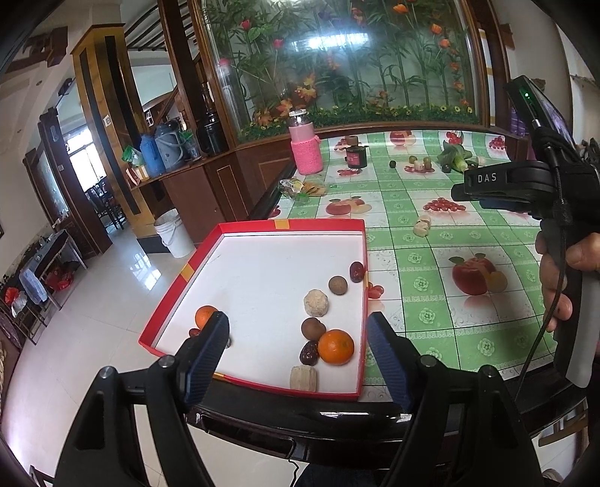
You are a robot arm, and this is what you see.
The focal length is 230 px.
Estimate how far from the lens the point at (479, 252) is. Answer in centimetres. approx. 27.1 cm
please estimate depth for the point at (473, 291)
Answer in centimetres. approx. 22.8 cm
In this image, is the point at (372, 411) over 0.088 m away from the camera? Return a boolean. true
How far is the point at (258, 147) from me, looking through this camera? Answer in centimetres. approx. 140.8 cm
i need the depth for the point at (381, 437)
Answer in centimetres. approx. 14.0 cm
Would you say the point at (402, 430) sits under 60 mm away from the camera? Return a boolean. false
